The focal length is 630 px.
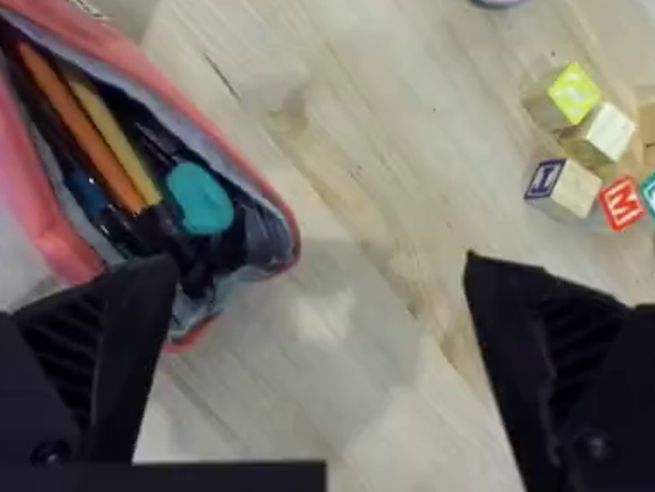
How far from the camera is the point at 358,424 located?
0.396 m

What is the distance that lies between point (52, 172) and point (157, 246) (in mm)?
67

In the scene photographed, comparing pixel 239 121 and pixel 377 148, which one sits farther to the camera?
pixel 377 148

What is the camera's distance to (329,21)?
15.17 inches

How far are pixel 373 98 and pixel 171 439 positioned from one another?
0.239 meters

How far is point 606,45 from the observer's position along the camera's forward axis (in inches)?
17.43

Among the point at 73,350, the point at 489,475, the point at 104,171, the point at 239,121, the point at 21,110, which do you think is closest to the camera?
the point at 73,350

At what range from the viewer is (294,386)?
0.384 m

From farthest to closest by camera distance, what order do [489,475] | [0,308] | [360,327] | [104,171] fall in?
[489,475] > [360,327] > [0,308] > [104,171]

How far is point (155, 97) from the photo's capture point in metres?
0.263

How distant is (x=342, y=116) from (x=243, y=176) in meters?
0.132

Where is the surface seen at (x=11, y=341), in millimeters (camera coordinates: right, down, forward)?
(-67, 20, 132)

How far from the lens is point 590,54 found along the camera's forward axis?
1.441 feet

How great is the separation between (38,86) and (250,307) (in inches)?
6.51

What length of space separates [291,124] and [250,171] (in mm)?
110

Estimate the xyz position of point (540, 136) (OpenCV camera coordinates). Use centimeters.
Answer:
(14.5, -7.5, 43.0)

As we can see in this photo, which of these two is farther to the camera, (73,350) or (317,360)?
(317,360)

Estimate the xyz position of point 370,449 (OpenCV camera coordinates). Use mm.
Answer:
(27, 128, 399)

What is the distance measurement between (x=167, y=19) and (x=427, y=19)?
164 mm

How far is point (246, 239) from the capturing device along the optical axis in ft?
1.125

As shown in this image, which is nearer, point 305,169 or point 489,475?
point 305,169

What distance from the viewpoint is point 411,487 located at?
0.407 m

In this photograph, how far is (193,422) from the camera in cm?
36.7
